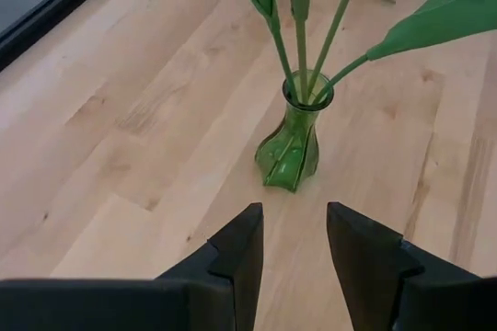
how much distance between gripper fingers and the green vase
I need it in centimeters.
~16.5 cm.
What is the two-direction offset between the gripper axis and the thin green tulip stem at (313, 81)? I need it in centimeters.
2.3 cm to the right / 4.1 cm up.
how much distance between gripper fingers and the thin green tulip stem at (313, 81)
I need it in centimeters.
~12.8 cm.
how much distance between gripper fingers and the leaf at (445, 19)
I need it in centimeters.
~12.2 cm.
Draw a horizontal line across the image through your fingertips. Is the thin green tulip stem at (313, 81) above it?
Yes.
